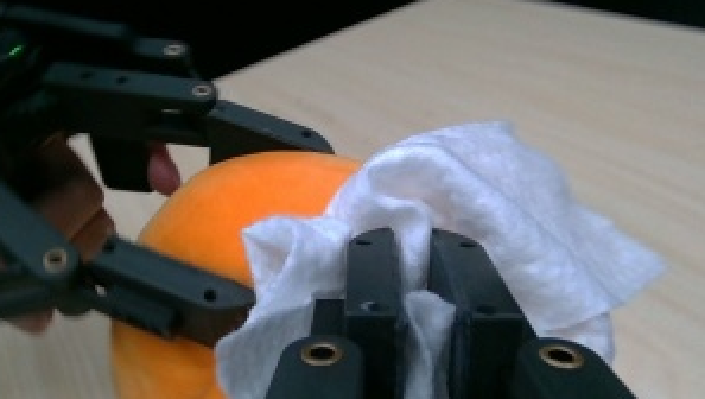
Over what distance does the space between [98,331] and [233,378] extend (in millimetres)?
215

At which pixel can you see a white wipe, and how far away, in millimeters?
[497,203], 98 millimeters

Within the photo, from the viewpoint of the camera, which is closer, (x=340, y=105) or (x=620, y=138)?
(x=620, y=138)

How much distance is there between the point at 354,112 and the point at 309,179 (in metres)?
0.31

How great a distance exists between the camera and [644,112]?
14.40 inches

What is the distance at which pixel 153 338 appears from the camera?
0.13 metres

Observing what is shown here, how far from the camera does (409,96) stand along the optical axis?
0.44m

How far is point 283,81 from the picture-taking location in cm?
50.8

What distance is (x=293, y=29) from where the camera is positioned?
0.77 meters

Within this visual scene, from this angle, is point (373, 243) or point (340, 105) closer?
point (373, 243)

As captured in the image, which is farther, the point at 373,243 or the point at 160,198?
the point at 160,198

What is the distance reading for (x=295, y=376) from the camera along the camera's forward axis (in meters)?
0.06

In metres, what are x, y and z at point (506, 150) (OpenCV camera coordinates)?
(0.035, -0.011, 0.117)

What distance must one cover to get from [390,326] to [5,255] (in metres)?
0.10

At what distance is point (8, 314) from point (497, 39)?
49.1 centimetres

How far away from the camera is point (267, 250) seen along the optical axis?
4.00 inches

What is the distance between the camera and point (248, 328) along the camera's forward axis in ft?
0.30

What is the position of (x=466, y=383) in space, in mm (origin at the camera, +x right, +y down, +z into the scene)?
(16, 26, 72)
